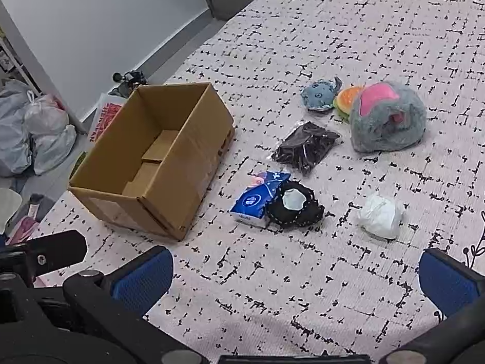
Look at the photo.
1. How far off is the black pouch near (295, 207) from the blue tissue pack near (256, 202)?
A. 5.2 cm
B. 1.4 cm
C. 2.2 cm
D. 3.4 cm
A
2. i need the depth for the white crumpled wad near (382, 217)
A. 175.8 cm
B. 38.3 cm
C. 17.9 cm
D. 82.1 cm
B
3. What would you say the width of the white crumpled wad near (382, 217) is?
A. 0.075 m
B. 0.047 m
B
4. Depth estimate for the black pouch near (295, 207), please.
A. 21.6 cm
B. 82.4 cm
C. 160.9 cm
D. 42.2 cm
D
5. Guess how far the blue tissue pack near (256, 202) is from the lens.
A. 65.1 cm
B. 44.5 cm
B
